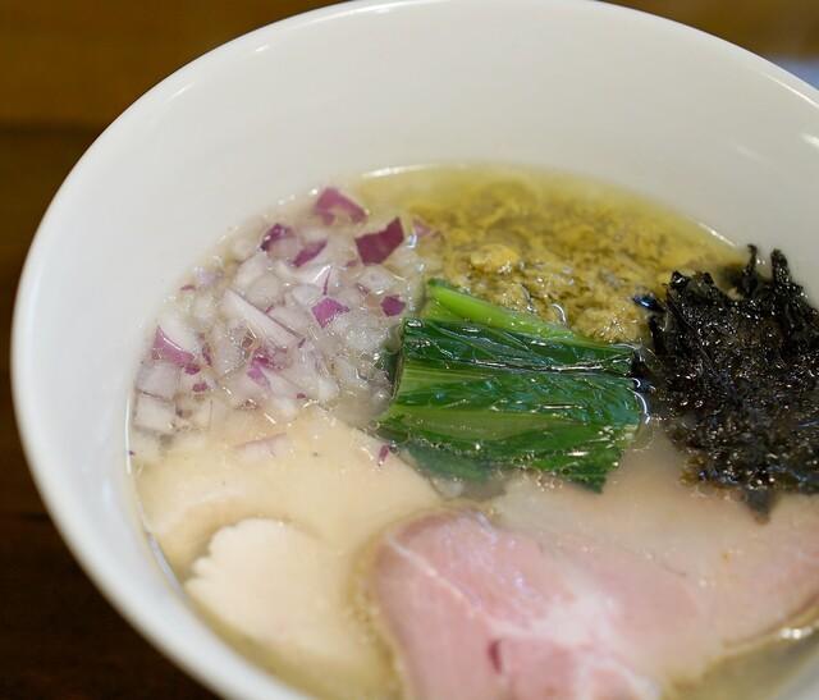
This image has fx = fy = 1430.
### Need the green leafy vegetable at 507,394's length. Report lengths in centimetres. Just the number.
4.5

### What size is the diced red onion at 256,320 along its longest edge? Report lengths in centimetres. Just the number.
1.6

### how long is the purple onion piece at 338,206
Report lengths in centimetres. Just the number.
1.1

